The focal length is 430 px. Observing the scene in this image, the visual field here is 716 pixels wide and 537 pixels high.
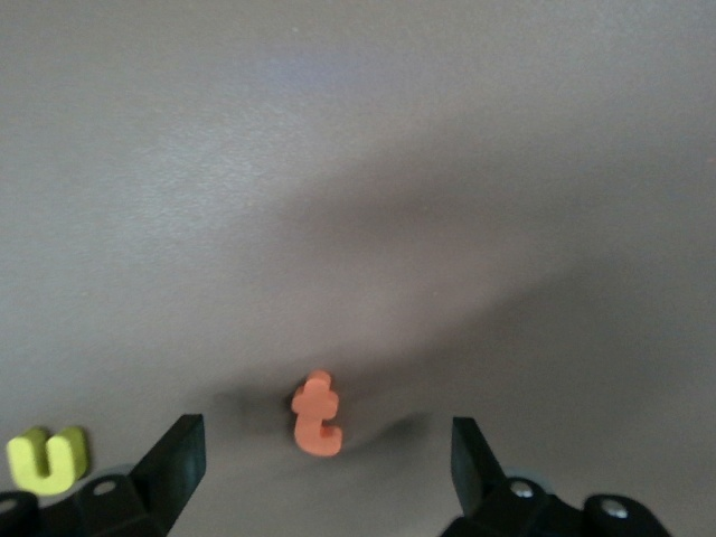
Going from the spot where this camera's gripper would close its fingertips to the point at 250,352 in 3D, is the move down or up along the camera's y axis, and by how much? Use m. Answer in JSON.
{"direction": "up", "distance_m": 0.029}

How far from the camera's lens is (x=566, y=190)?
15.1 centimetres

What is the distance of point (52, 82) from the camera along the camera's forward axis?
14.7 cm

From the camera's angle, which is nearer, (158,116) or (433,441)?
(158,116)

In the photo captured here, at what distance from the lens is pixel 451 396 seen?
165 mm

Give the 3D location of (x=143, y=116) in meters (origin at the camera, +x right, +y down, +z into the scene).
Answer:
(-0.075, -0.053, 0.148)

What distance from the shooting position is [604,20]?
14.2 centimetres

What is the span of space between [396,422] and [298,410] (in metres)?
0.039

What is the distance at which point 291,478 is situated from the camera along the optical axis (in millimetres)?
172

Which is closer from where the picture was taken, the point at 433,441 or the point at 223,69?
the point at 223,69

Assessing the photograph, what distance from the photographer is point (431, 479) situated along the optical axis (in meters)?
0.171

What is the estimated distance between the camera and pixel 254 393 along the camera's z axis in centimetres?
16.5

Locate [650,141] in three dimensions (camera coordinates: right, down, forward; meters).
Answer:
(0.100, -0.045, 0.148)

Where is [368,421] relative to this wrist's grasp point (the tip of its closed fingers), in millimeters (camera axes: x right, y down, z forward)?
(14, -1, 3)

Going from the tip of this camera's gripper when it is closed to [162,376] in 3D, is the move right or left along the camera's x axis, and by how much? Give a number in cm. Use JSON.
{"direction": "left", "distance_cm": 6.5}

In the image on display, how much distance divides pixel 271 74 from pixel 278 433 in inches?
5.19

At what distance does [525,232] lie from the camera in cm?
15.4

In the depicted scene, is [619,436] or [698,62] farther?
[619,436]

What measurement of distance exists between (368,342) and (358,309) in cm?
1.3

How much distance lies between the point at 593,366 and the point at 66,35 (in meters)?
0.220

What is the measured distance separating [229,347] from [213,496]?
6.4cm

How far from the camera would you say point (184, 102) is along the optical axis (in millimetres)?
147

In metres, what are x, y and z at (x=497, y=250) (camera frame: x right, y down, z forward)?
(0.049, -0.007, 0.155)

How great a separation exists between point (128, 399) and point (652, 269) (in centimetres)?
20.3

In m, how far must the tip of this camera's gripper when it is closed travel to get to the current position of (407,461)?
0.034
